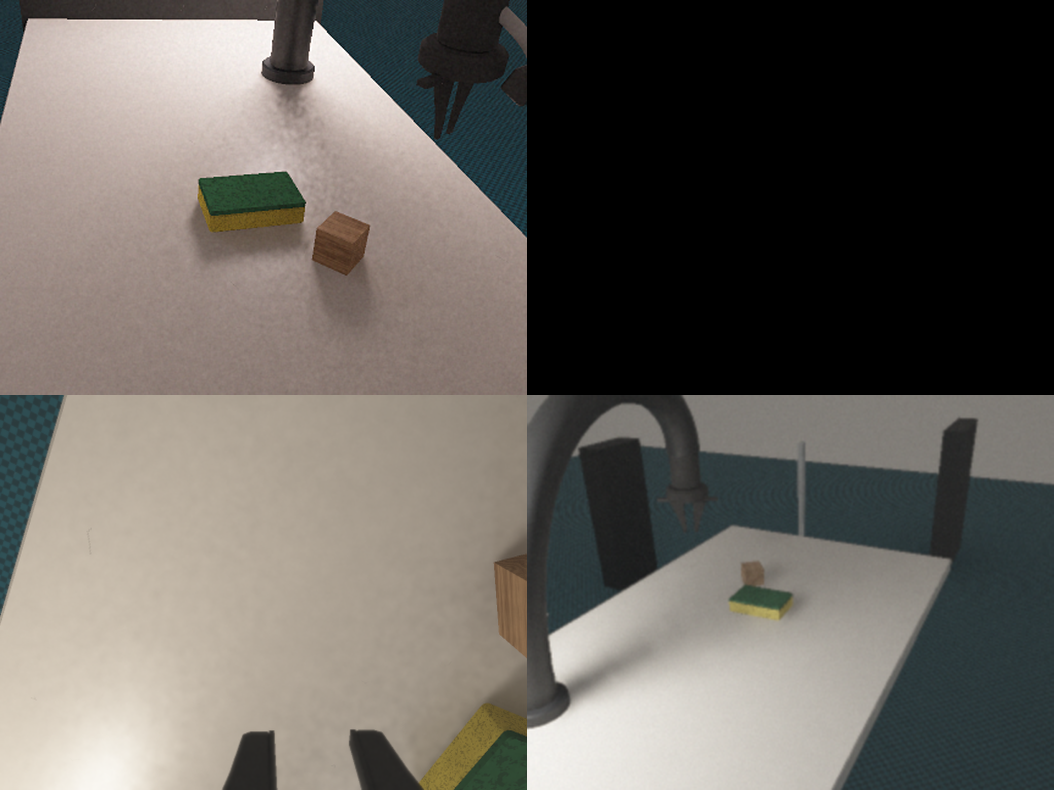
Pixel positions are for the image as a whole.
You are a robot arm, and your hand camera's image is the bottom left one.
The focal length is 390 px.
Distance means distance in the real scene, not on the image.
The spot at (81, 427) and the spot at (158, 657) are 113 millimetres apart.
The distance between the lens and the spot at (158, 657) is 206 millimetres.
Between the spot at (82, 746) and the spot at (60, 551), the one that lies farther from the camera is the spot at (82, 746).
The distance from the camera to the spot at (105, 624) is 198 millimetres.
The spot at (265, 704) is more remote from the camera than the spot at (81, 427) by 53 millimetres.
